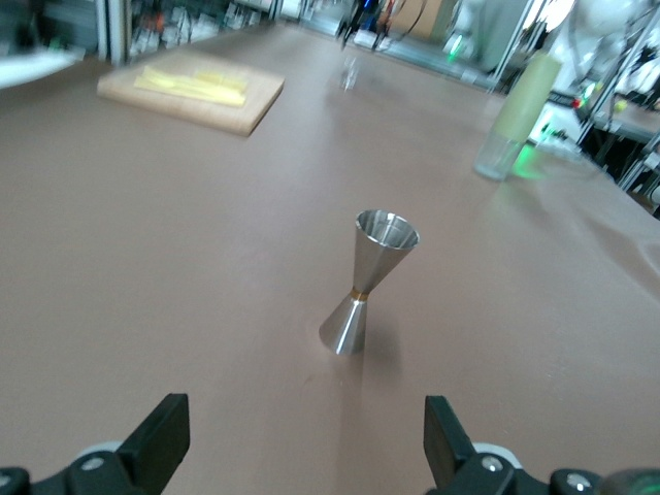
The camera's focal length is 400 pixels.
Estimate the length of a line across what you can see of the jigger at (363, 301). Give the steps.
Physical size ~ 12.3 cm
Edges: (346, 353), (392, 213)
Apparent size = sqrt((392 - 346)**2 + (353 - 213)**2) = 147 px
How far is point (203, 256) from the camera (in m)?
0.382
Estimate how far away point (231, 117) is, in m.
0.641
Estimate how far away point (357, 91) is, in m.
1.101
